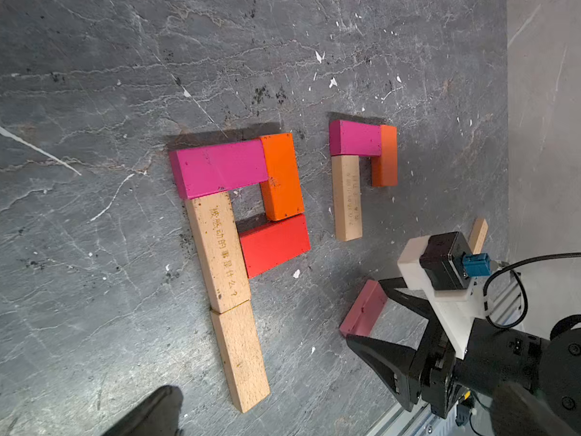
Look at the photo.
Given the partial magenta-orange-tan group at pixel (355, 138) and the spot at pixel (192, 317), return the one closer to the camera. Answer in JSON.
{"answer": "spot at pixel (192, 317)"}
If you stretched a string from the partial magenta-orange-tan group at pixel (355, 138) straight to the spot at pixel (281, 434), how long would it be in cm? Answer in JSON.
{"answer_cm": 25.0}
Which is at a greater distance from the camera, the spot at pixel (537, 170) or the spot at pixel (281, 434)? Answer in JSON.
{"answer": "spot at pixel (537, 170)"}
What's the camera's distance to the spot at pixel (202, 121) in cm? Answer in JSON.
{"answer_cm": 22.5}
